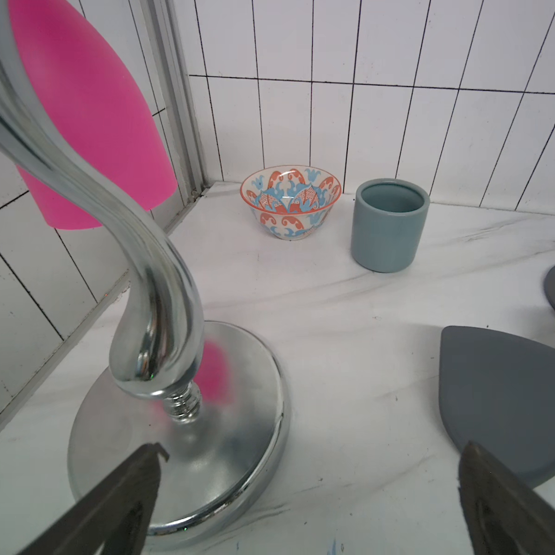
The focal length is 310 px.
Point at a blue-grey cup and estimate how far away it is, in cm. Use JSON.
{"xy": [389, 224], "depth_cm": 29.4}
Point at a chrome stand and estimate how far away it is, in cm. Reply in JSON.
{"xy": [237, 423], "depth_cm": 20.4}
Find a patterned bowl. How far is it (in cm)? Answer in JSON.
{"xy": [290, 201], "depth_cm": 41.1}
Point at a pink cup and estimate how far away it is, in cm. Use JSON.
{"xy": [97, 110], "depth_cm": 16.9}
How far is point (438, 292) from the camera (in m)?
0.317
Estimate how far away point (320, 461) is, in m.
0.207
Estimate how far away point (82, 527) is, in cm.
6.2
